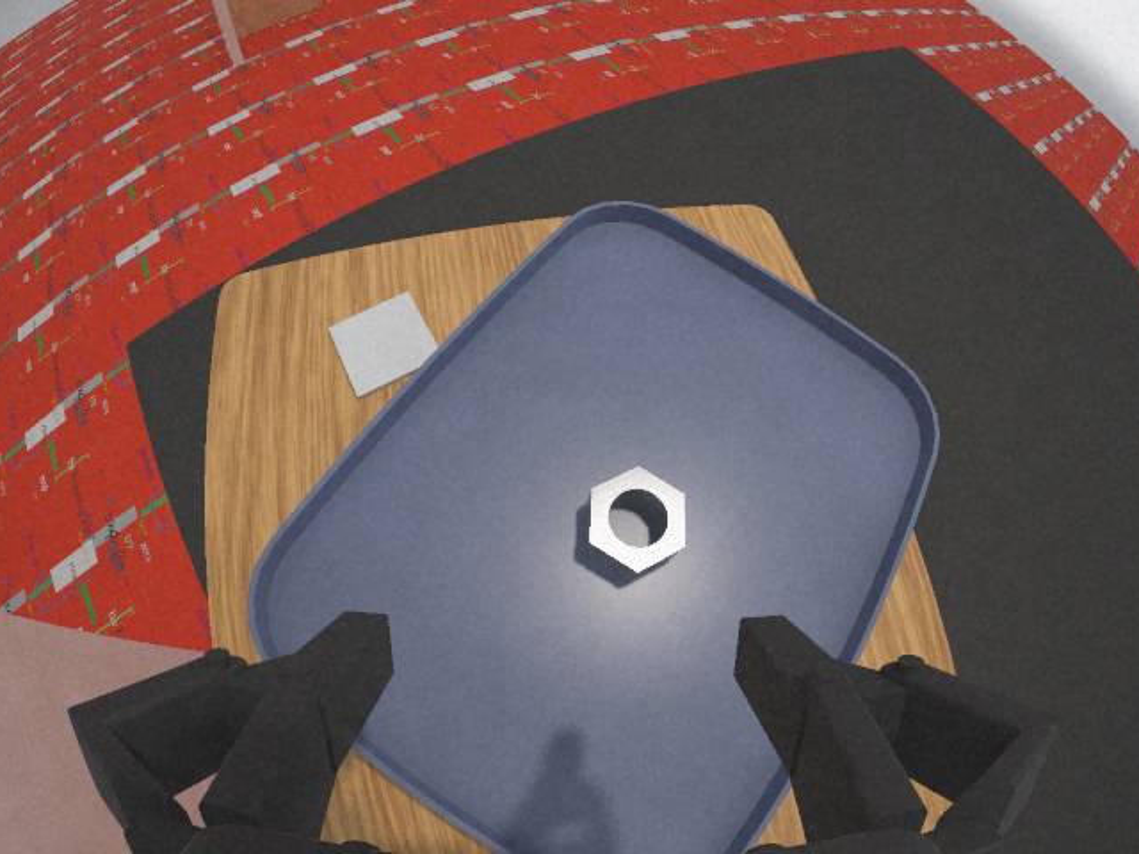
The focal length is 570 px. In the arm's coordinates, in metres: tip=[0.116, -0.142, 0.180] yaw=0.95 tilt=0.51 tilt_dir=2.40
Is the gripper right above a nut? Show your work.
Nut: pixel (648, 499)
Going straight down, the gripper lands at: (543, 661)
Error right in the picture ≈ 0.043 m
Error up in the picture ≈ 0.067 m
Picture right, in the arm's axes = (cos(yaw), sin(yaw)) = (cos(0.95), sin(0.95)) = (0.582, 0.813)
Picture up, in the arm's axes = (-sin(yaw), cos(yaw)) = (-0.813, 0.582)
Move = error right × picture right + error up × picture up = 0.043 × (0.582, 0.813) + 0.067 × (-0.813, 0.582) = (-0.029, 0.074) m
Goal = tip + move = (0.116, -0.142) + (-0.029, 0.074) = (0.087, -0.068) m
Distance to move = √((-0.029)² + 0.074²) = 0.079 m
Lined up (within 0.02 m)? 0.079 ≥ 0.02, so no
